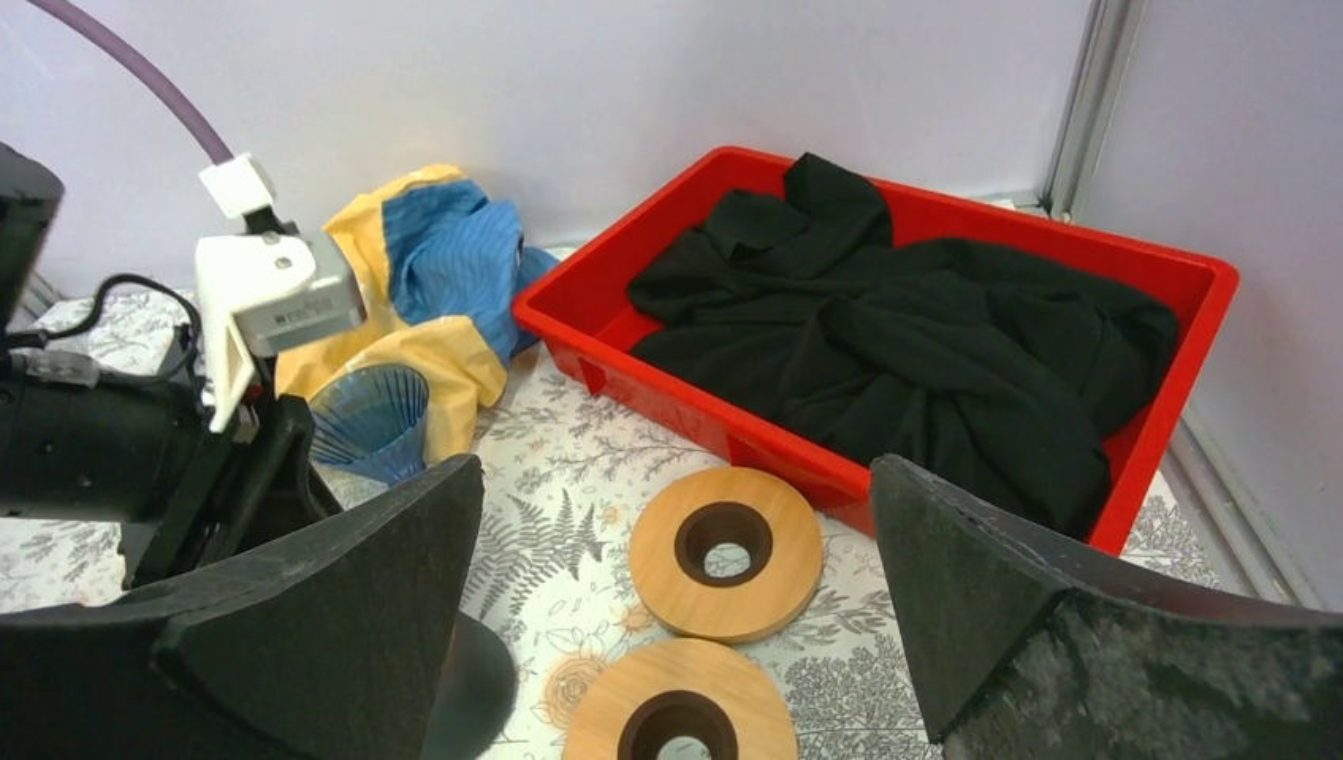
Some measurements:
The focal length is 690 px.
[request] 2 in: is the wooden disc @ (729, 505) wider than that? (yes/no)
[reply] yes
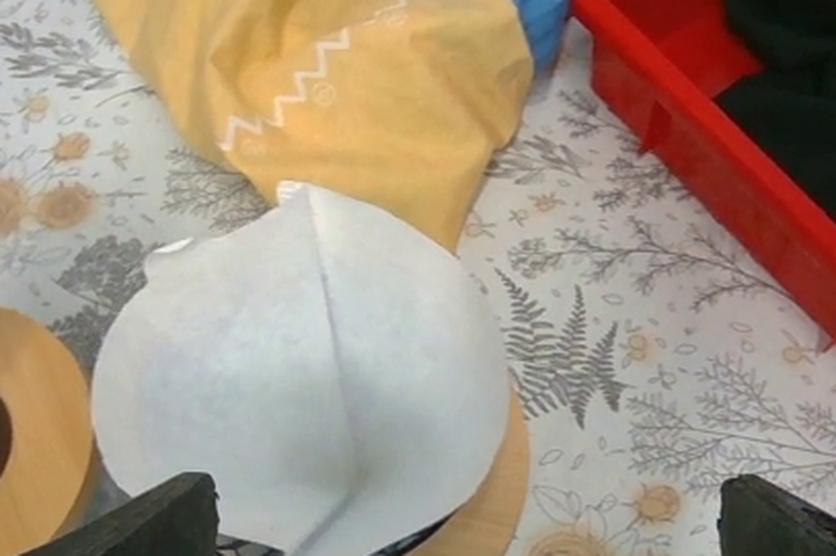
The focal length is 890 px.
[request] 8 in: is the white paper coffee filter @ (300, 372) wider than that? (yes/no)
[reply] no
